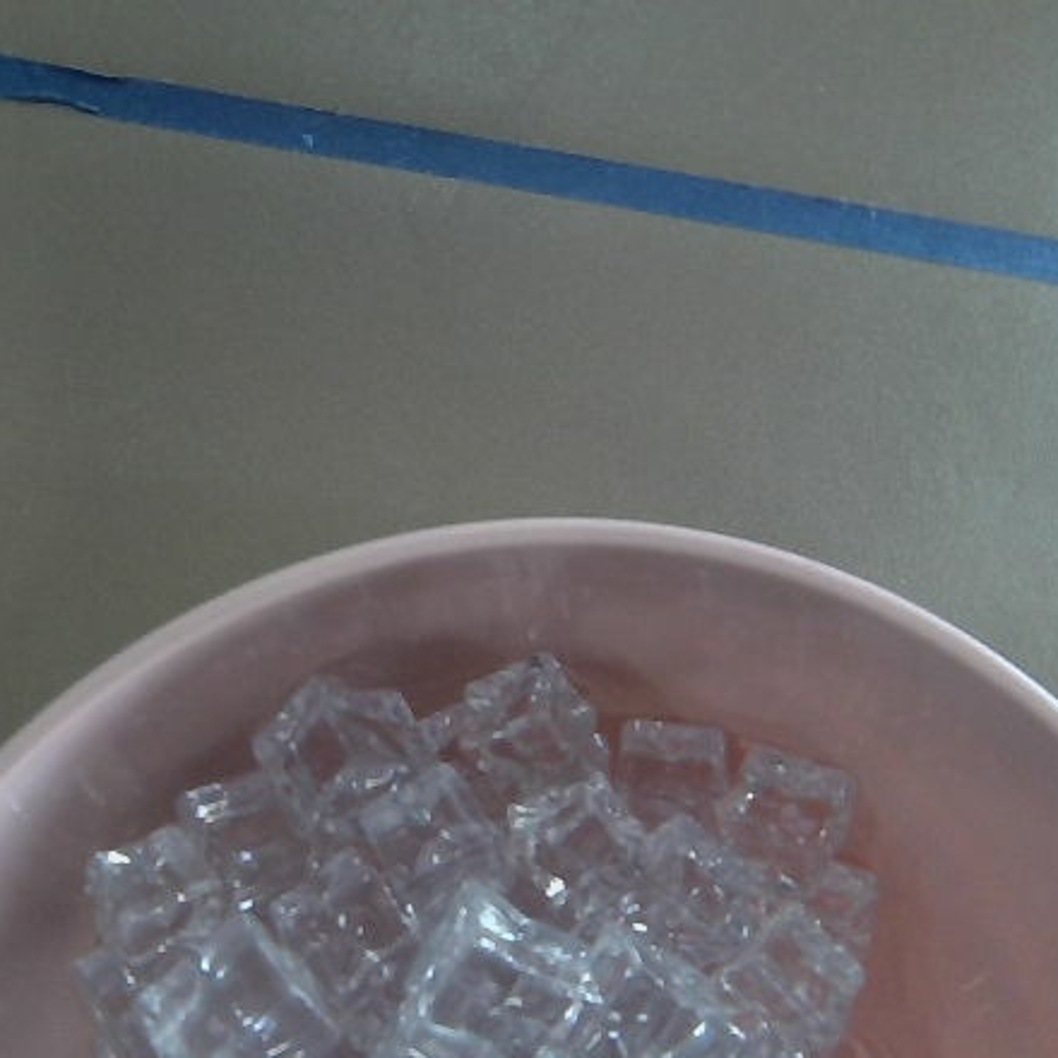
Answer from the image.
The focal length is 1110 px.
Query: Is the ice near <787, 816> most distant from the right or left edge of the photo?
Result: left
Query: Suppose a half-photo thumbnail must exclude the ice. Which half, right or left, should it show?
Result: left
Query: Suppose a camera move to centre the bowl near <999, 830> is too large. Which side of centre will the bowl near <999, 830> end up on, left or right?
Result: left
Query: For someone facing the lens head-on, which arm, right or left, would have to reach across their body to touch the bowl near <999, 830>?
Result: right
